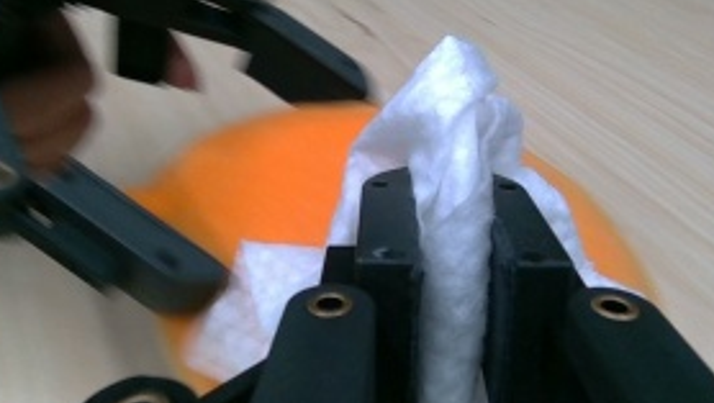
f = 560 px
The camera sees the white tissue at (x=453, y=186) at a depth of 84 mm.
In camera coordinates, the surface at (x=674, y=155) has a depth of 282 mm.
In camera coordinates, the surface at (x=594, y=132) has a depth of 296 mm.
